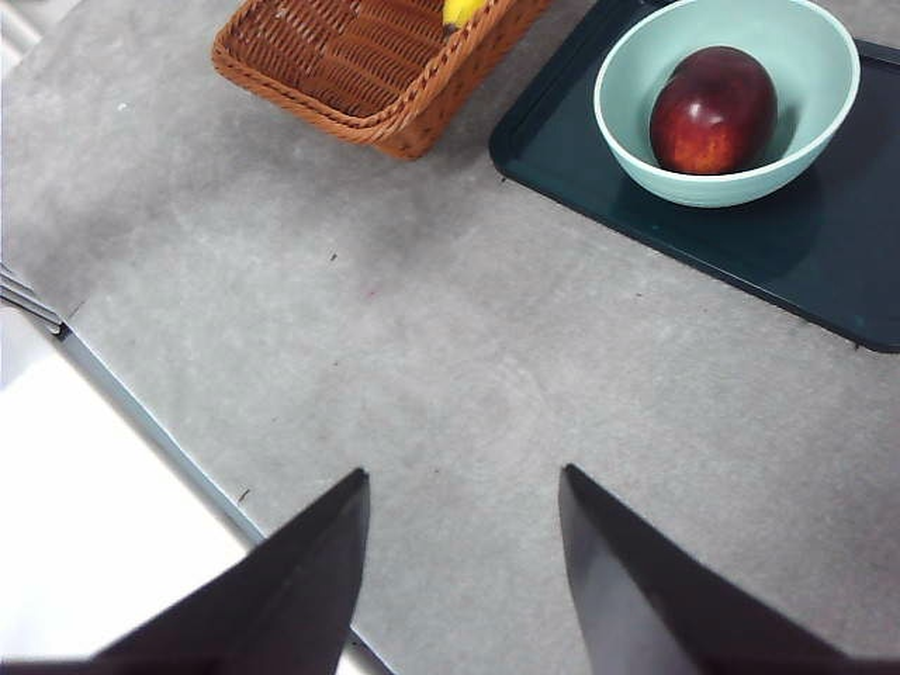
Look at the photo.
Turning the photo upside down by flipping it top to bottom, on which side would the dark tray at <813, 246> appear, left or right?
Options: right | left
right
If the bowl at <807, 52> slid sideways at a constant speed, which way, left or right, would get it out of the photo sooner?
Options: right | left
right
